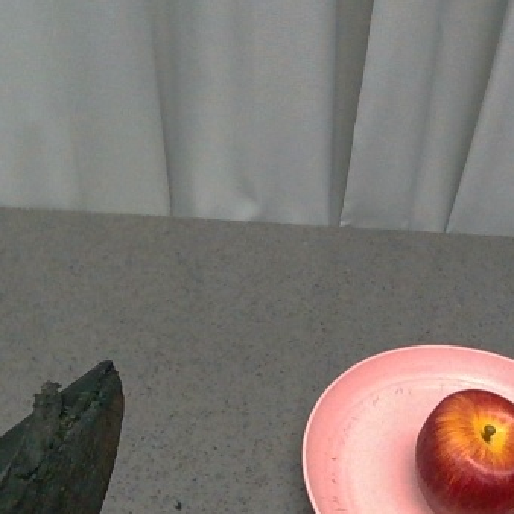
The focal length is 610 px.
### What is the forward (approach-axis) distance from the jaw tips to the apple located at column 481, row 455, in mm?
171

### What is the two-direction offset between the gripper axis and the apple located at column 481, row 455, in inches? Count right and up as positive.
[+3.4, -7.8]

